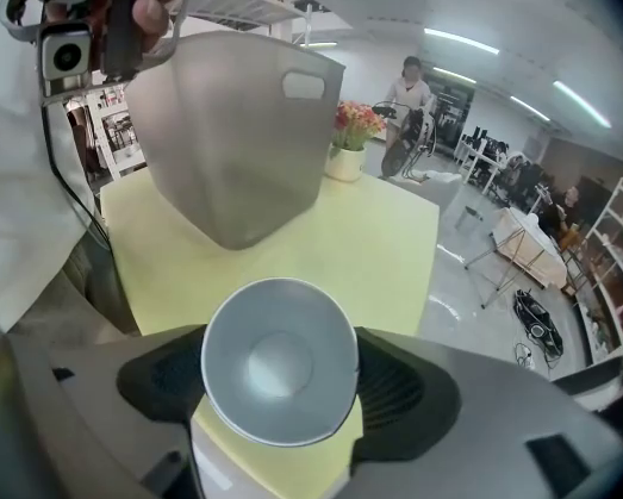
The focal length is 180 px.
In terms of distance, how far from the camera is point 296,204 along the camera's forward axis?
0.281 m

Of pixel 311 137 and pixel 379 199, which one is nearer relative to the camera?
pixel 311 137

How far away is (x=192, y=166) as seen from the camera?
144 mm

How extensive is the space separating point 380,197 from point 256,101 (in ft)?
1.185

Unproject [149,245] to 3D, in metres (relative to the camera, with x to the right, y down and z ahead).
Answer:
(-0.257, -0.003, 0.217)

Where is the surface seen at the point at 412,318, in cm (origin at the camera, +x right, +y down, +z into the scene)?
(13.1, 8.8, 21.4)

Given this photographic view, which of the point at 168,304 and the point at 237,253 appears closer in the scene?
the point at 168,304

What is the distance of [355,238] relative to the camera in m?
0.299

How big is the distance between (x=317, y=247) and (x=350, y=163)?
27.6cm

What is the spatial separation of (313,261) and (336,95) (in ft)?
0.783

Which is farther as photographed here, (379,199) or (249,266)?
(379,199)

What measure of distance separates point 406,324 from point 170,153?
355 mm

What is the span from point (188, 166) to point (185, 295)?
0.153m

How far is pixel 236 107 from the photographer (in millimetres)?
115

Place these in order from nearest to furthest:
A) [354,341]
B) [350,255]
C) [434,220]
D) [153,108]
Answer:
[354,341] → [153,108] → [350,255] → [434,220]

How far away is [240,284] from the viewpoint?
0.686ft

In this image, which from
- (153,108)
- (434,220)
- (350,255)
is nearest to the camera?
(153,108)

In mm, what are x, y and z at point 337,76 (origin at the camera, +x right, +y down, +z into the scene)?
(44, -228, 182)

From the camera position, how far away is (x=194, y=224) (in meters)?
0.252

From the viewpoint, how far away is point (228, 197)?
169 mm

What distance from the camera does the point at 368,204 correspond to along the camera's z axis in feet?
1.262

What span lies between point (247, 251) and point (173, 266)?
10.9cm

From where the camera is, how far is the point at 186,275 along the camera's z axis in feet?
0.656
